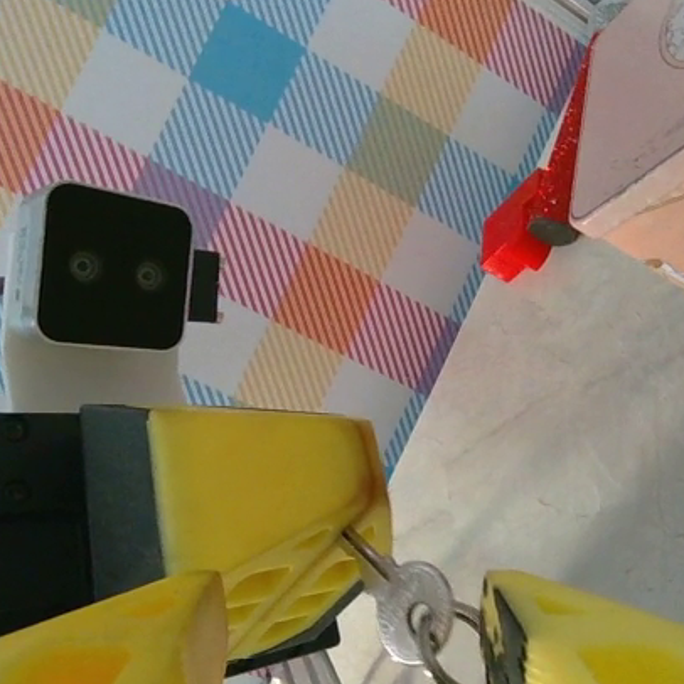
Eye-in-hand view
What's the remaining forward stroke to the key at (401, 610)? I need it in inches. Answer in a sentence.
Along where the gripper points, the separation between its tips and the key at (401, 610) is 0.2 in.
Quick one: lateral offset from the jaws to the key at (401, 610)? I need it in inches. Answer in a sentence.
The sideways correction needed to align the end effector with the key at (401, 610) is 0.3 in right.
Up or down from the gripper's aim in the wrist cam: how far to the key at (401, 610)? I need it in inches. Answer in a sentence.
The vertical component of the key at (401, 610)'s offset from the gripper axis, in the wrist image, is 0.3 in down.
